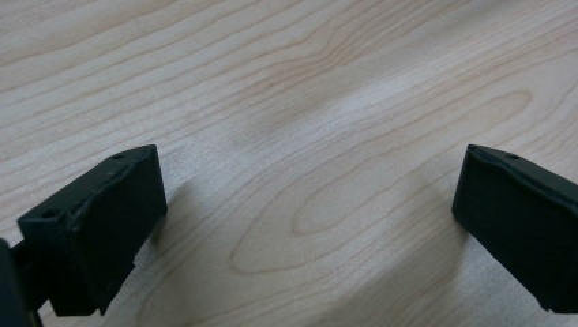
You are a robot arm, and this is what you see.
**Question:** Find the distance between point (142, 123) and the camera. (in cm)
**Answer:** 12.0 cm.

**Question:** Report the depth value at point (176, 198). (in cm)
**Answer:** 11.0 cm.

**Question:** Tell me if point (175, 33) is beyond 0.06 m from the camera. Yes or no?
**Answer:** Yes.

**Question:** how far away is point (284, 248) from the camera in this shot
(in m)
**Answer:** 0.106 m.

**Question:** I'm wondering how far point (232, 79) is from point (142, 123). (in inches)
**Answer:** 1.6 in.

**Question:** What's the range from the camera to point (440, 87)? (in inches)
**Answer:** 5.1 in.

